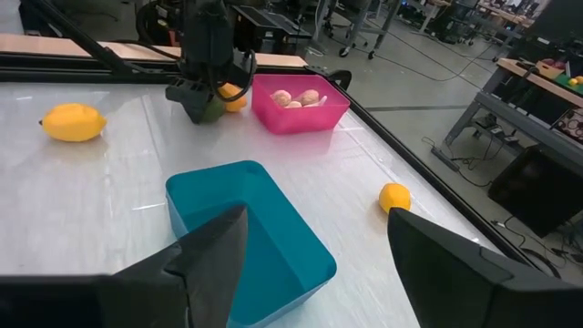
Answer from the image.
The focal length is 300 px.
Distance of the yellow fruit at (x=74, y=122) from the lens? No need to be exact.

0.39 m.

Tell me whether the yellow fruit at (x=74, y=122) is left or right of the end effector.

Left.

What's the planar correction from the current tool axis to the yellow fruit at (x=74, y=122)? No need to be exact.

0.31 m left, 0.03 m down.

